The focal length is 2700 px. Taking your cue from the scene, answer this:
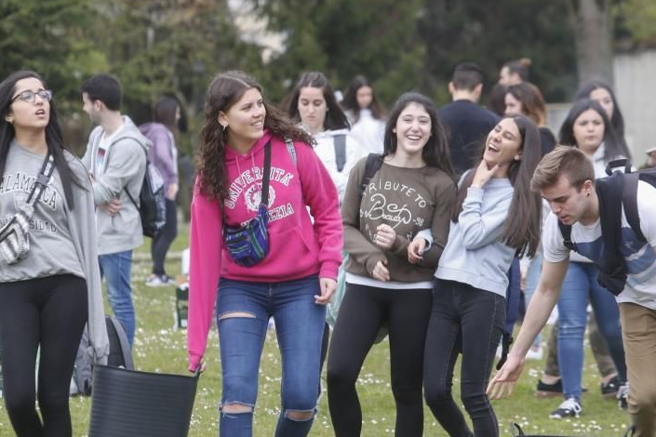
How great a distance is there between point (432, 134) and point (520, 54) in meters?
62.0

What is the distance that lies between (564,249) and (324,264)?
116 cm

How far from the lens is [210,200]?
1216 centimetres

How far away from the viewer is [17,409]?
11.7m

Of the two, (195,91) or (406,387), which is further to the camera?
(195,91)

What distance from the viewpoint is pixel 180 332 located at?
81.3ft

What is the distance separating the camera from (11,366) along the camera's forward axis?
1161cm

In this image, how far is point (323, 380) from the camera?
68.6 feet

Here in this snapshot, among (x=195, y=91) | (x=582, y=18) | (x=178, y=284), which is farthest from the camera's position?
(x=195, y=91)

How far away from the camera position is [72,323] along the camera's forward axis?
1180 centimetres

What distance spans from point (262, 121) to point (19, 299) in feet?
4.55

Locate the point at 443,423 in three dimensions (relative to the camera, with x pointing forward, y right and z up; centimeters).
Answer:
(1362, 58, -104)

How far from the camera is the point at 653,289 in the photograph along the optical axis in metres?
12.7

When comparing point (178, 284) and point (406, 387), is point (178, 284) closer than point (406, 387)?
No

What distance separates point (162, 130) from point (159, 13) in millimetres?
30811

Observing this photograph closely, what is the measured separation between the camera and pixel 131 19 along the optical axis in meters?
58.6

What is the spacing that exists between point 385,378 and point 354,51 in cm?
3743

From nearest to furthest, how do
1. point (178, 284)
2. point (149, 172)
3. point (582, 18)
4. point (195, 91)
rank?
point (149, 172) < point (178, 284) < point (582, 18) < point (195, 91)

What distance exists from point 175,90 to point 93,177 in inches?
1532

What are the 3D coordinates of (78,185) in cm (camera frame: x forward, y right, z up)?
(1219, -113, 15)

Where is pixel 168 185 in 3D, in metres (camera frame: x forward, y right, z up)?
(30.68, -1.81, 0.38)

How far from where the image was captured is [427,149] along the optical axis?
13.7 metres

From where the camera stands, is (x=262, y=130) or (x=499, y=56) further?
(x=499, y=56)
